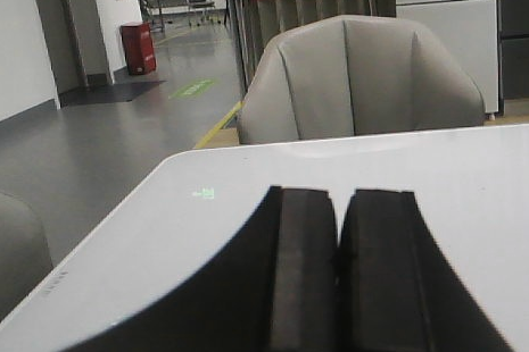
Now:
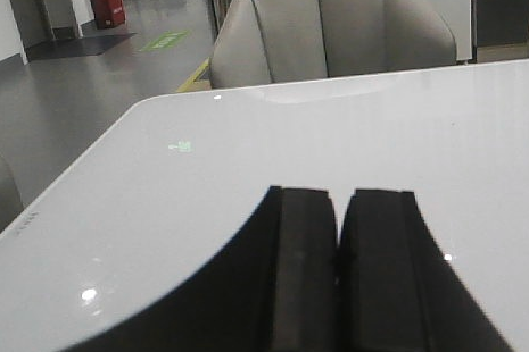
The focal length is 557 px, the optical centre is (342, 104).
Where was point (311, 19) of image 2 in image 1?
[338, 75]
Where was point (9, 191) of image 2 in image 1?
[39, 245]
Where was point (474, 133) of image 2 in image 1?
[505, 200]
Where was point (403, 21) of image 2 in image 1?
[430, 78]
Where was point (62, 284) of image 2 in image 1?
hidden
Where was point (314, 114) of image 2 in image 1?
[341, 174]
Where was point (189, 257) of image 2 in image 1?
hidden
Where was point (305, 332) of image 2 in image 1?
on the gripper
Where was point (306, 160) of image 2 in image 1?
hidden
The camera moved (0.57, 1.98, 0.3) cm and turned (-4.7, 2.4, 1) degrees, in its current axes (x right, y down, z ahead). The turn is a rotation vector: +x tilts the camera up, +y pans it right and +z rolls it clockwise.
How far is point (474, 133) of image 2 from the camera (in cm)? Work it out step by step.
In image 1: (505, 200)
Lens distortion: small
Without the rotation = (505, 200) rotated by (4.7, -2.4, -1) degrees = (480, 150)
Disparity in y = 150 - 133 = 17 px
Pixels from centre = 150 - 104 = 46 px
Depth = (focal length × move down - pixels from centre × move ahead) / disparity = (557 × 1.98 - 46 × 0.3) / 17 = (1102.86 - 13.8) / 17 = 1089.06 / 17 = 64.1 cm
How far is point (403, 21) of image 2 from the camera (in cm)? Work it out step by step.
In image 1: (430, 78)
Lens distortion: small
Without the rotation = (430, 78) rotated by (4.7, -2.4, -1) degrees = (406, 31)
Disparity in y = 31 - 21 = 10 px
Pixels from centre = 31 - 104 = -73 px
Depth = (focal length × move down - pixels from centre × move ahead) / disparity = (557 × 1.98 - (-73) × 0.3) / 10 = (1102.86 - (-21.9)) / 10 = 1124.76 / 10 = 112.5 cm
